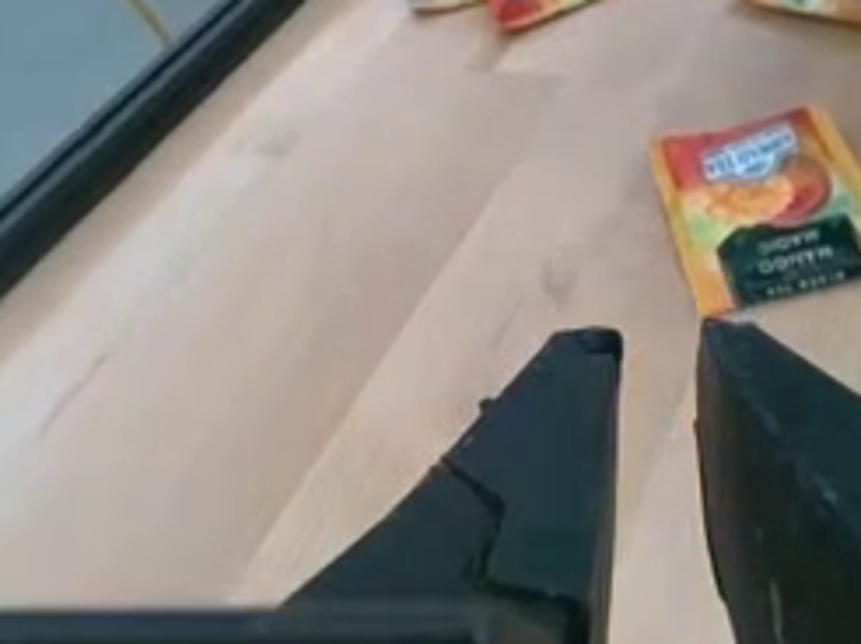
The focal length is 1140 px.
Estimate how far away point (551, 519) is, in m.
0.067
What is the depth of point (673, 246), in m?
0.364
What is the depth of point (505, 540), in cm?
6.4
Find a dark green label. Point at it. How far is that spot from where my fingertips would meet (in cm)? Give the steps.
Where the fingertips would meet: at (643, 353), depth ≈ 11.0 cm
Dark green label: at (782, 260), depth ≈ 34.7 cm
Forward = object depth - fingertip depth = 34.7 - 11.0 = 23.7 cm
Right of the fingertips ≈ 6.5 cm
Down from the fingertips ≈ 1.3 cm
Distance = √(forward² + right² + down²) = √(23.7² + 6.5² + 1.3²) = 24.6 cm
